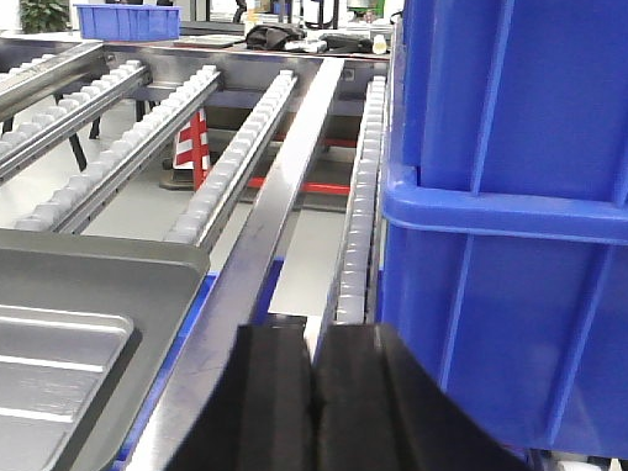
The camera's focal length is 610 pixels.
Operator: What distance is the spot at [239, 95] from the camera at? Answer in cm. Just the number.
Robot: 144.5
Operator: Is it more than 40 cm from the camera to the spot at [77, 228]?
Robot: Yes.
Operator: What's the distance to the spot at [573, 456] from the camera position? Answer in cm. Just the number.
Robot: 38.4
